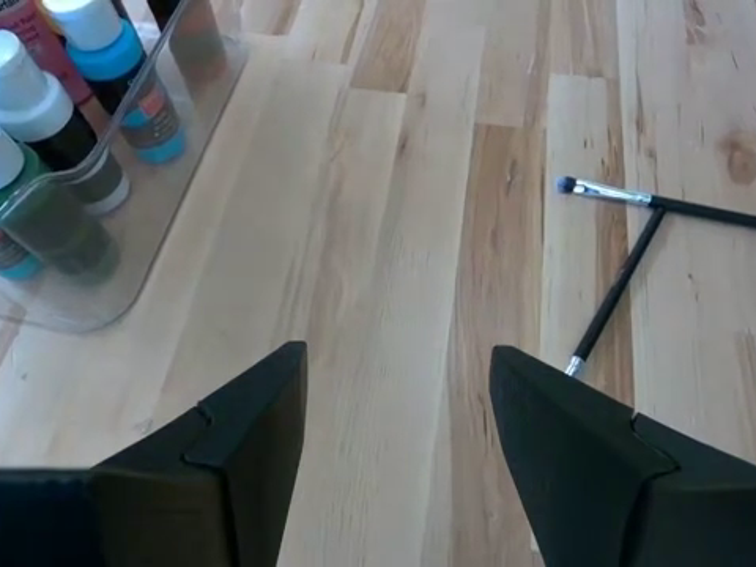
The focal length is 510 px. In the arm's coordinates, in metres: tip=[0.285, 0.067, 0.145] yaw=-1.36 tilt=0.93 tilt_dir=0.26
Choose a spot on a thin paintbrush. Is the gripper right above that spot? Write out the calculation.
Thin paintbrush: at (569, 186)
Going straight down, the gripper lands at: (404, 500)
Gap right in the image ≈ 0.100 m
Gap up in the image ≈ 0.161 m
Image right, in the arm's axes = (cos(yaw), sin(yaw)) = (cos(-1.36), sin(-1.36)) = (0.209, -0.978)
Image up, in the arm's axes = (-sin(yaw), cos(yaw)) = (0.978, 0.209)
Move = gap right * image right + gap up * image up = 0.100 * (0.209, -0.978) + 0.161 * (0.978, 0.209) = (0.178, -0.064) m
New position = tip + move = (0.285, 0.067) + (0.178, -0.064) = (0.463, 0.003) m
Length of the move = sqrt(0.178^2 + (-0.064)^2) = 0.189 m
Lined up (within 0.02 m)? 0.189 >= 0.02, so no
